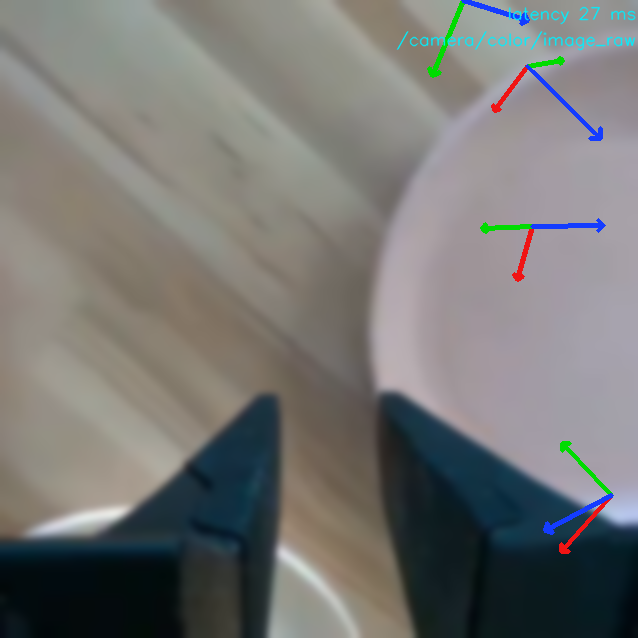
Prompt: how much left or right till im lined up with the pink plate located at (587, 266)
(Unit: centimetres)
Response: right by 11.2

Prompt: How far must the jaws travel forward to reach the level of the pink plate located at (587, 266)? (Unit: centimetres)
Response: 12.6

